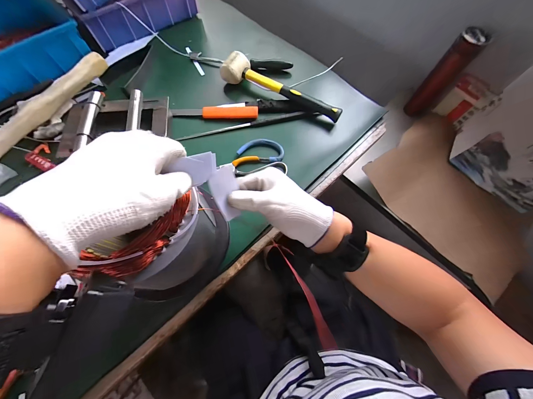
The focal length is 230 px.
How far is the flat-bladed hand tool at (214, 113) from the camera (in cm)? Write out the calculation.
Opposite edges: (169, 112), (258, 112)
Actual size parallel to the image plane ≈ 19.0 cm
Size in the image = 258 - 169 = 89 px
Depth = focal length × actual size / size in the image = 230 × 19.0 / 89 = 49.1 cm
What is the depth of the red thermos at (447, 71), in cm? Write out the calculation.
Opposite edges: (482, 28), (406, 115)
Actual size parallel to the image plane ≈ 30.3 cm
Size in the image = √((482 - 406)² + (115 - 28)²) = 116 px
Depth = focal length × actual size / size in the image = 230 × 30.3 / 116 = 60.1 cm
